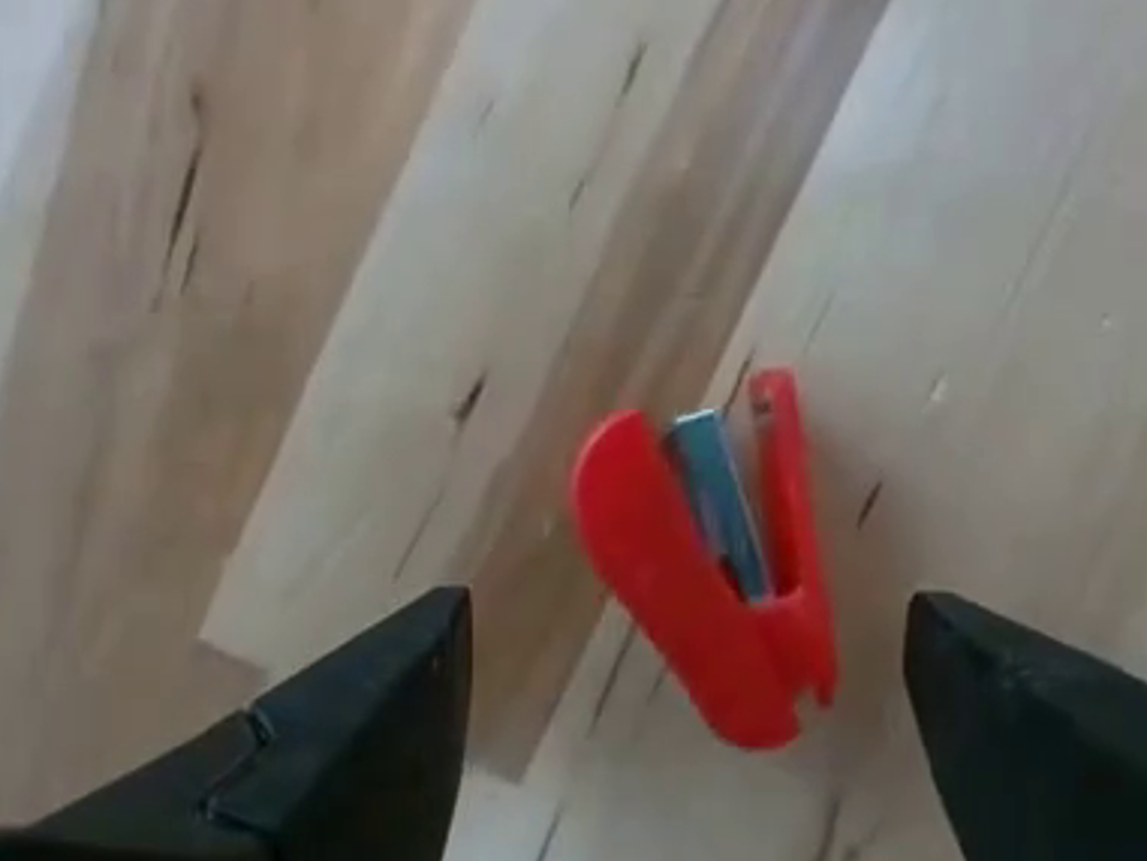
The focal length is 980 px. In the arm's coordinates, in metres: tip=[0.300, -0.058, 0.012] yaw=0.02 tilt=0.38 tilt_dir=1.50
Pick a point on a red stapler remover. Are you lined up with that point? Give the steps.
Red stapler remover: at (724, 600)
Spot straight below the gripper: (689, 646)
Error right in the picture ≈ 0.003 m
Error up in the picture ≈ 0.006 m
Picture right, in the arm's axes = (cos(yaw), sin(yaw)) = (cos(0.02), sin(0.02)) = (1.000, 0.020)
Picture up, in the arm's axes = (-sin(yaw), cos(yaw)) = (-0.020, 1.000)
Move = error right · picture right + error up · picture up = 0.003 · (1.000, 0.020) + 0.006 · (-0.020, 1.000) = (0.003, 0.006) m
Goal = tip + move = (0.300, -0.058) + (0.003, 0.006) = (0.303, -0.052) m
Length of the move = √(0.003² + 0.006²) = 0.007 m
Lined up (within 0.02 m)? 0.007 < 0.02, so yes
